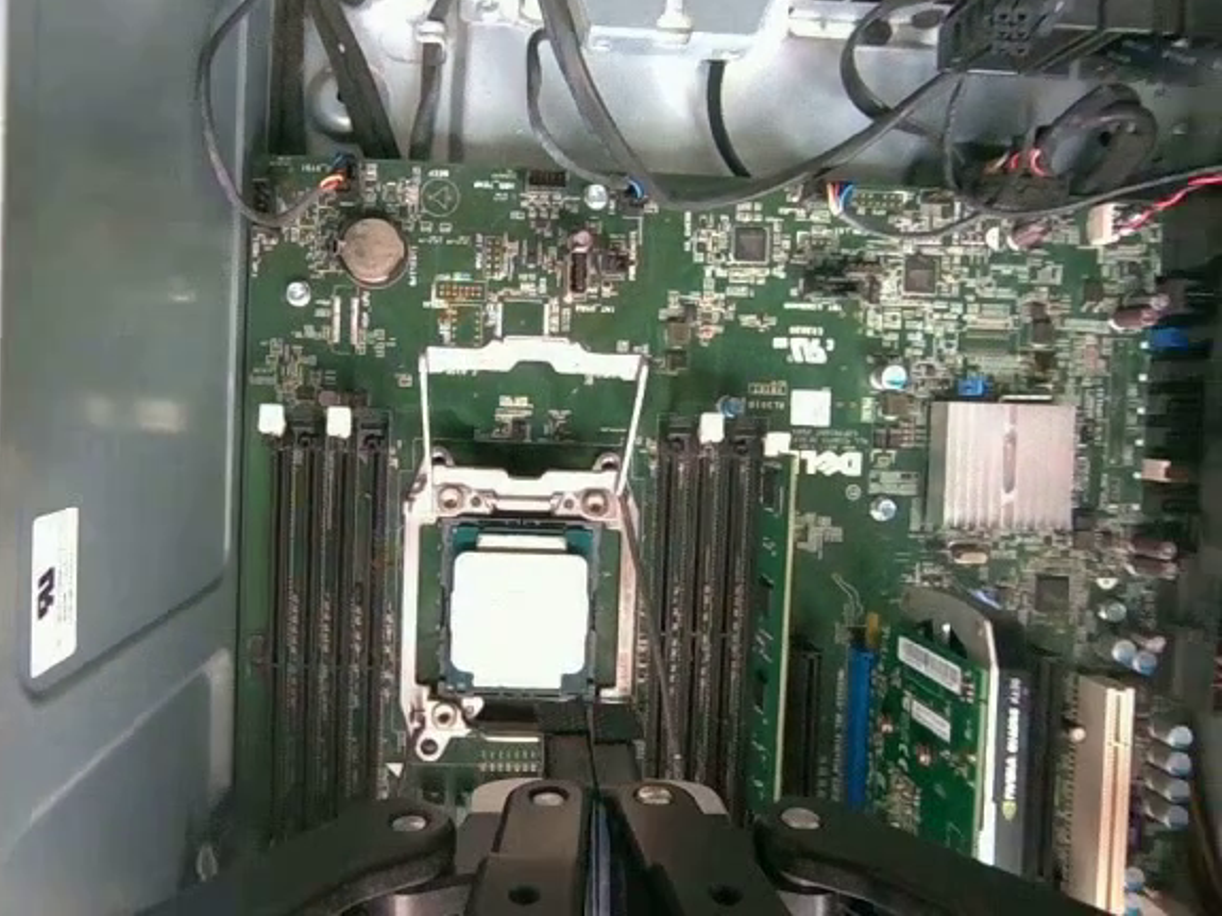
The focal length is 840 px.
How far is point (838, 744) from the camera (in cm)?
28.6
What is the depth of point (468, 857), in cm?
10.6
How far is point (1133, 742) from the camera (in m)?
0.29
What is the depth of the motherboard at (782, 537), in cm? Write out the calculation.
Physical size ≈ 31.1 cm
Edge pixels: (242, 509), (1175, 558)
Size in the image = √((1175 - 242)² + (558 - 509)²) = 934 px
Distance from the camera = focal length · physical size / size in the image = 840 · 31.1 / 934 = 28.0 cm
